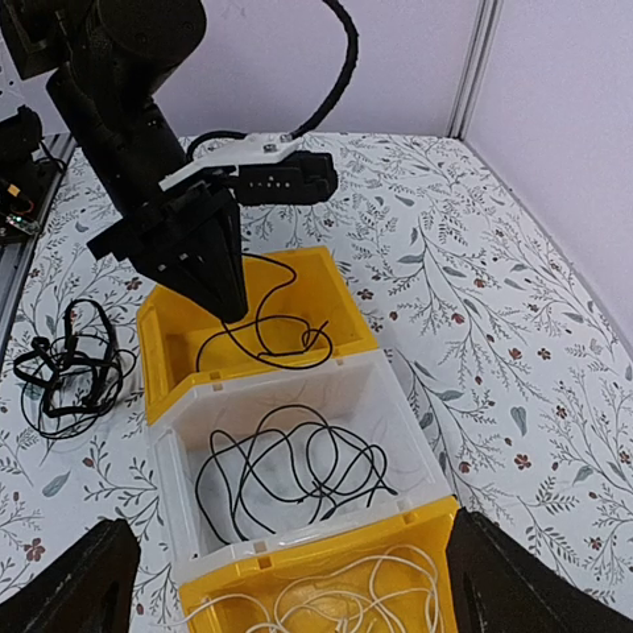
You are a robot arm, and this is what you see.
Which way, left or right, should the translucent white plastic bin near 356,392 be dragged across the image to reach the yellow plastic bin near 174,326? Left.
If the gripper moves 40 centimetres straight forward, do its fingertips overshoot the position level with the translucent white plastic bin near 356,392? Yes.
